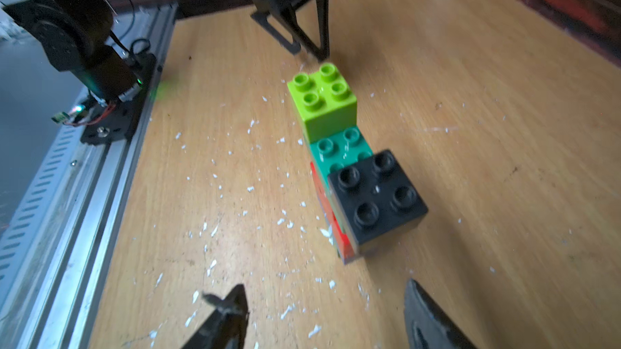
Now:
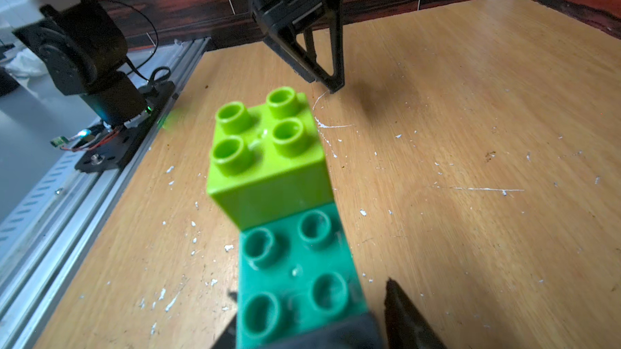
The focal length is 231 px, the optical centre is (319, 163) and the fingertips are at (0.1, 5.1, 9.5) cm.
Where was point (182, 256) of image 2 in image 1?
[213, 200]
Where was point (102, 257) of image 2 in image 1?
[141, 209]
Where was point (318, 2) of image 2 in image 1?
out of view
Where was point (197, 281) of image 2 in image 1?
[231, 214]
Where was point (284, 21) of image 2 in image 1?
[285, 4]
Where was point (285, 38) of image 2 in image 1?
[285, 17]
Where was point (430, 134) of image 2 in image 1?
[396, 92]
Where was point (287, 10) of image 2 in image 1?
out of view
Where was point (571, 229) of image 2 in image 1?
[485, 149]
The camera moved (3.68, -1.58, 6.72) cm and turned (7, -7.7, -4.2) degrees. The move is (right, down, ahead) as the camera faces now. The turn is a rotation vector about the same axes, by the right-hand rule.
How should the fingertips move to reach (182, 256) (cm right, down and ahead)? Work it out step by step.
In image 1: (213, 200)
Lens distortion: small
Corrected for the turn = (213, 200) rotated by (-7, 7.7, 4.2) degrees = (243, 220)
Shift in x = 243 - 182 = 61 px
Pixels from centre = 243 - 319 = -76 px
Depth = (focal length * move right - pixels from centre * move ahead) / shift = (231 * 3.68 - (-76) * 6.72) / 61 = (850.08 - (-510.72)) / 61 = 1360.8 / 61 = 22.3 cm
Right of the camera ≈ -13.4 cm
Down from the camera ≈ 8.4 cm
Offset = (right, down, depth) - fingertips = (-13.4, 8.4, 22.3) - (0.1, 5.1, 9.5) = (-13.5, 3.3, 12.8) cm
Would the fingertips close on that exact spot? no
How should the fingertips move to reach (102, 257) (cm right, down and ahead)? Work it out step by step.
In image 1: (141, 209)
Lens distortion: small
Corrected for the turn = (141, 209) rotated by (-7, 7.7, 4.2) degrees = (179, 222)
Shift in x = 179 - 102 = 77 px
Pixels from centre = 179 - 319 = -140 px
Depth = (focal length * move right - pixels from centre * move ahead) / shift = (231 * 3.68 - (-140) * 6.72) / 77 = (850.08 - (-940.8)) / 77 = 1790.88 / 77 = 23.3 cm
Right of the camera ≈ -22.0 cm
Down from the camera ≈ 8.8 cm
Offset = (right, down, depth) - fingertips = (-22.0, 8.8, 23.3) - (0.1, 5.1, 9.5) = (-22.1, 3.7, 13.8) cm
Would the fingertips close on that exact spot? no
